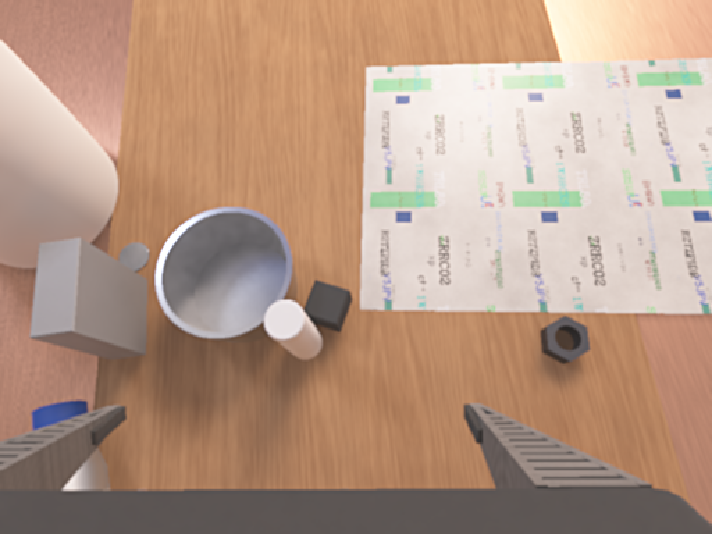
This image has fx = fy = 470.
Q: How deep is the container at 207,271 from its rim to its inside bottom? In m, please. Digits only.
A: 0.04
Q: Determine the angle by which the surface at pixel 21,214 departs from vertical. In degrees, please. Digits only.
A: 2
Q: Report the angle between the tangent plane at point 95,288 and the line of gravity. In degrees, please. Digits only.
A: 0
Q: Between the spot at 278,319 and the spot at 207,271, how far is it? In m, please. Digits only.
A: 0.11
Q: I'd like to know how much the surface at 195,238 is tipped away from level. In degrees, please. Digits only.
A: 84
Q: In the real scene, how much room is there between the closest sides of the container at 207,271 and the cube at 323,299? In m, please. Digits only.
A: 0.01
